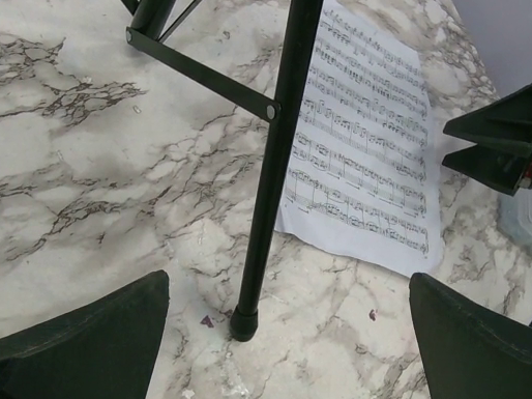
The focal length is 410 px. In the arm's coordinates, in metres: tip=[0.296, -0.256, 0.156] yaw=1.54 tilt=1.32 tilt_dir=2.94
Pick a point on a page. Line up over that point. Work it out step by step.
Page: pixel (359, 199)
Where the gripper would land: (170, 331)
Gap right in the image ≈ 0.163 m
Gap up in the image ≈ 0.138 m
Image right, in the arm's axes = (cos(yaw), sin(yaw)) = (cos(1.54), sin(1.54)) = (0.031, 1.000)
Image up, in the arm's axes = (-sin(yaw), cos(yaw)) = (-1.000, 0.031)
Move = gap right × image right + gap up × image up = 0.163 × (0.031, 1.000) + 0.138 × (-1.000, 0.031) = (-0.133, 0.167) m
Goal = tip + move = (0.296, -0.256) + (-0.133, 0.167) = (0.163, -0.089) m
Distance to move = √((-0.133)² + 0.167²) = 0.213 m
Lined up already (within 0.02 m)? 0.213 ≥ 0.02, so no
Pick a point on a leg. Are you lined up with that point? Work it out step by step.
Leg: pixel (290, 95)
Where the gripper would land: (170, 331)
Gap right in the image ≈ -0.001 m
Gap up in the image ≈ 0.086 m
Image right, in the arm's axes = (cos(yaw), sin(yaw)) = (cos(1.54), sin(1.54)) = (0.031, 1.000)
Image up, in the arm's axes = (-sin(yaw), cos(yaw)) = (-1.000, 0.031)
Move = gap right × image right + gap up × image up = -0.001 × (0.031, 1.000) + 0.086 × (-1.000, 0.031) = (-0.086, 0.002) m
Goal = tip + move = (0.296, -0.256) + (-0.086, 0.002) = (0.210, -0.254) m
Distance to move = √((-0.086)² + 0.002²) = 0.086 m
Lined up (within 0.02 m)? 0.086 ≥ 0.02, so no
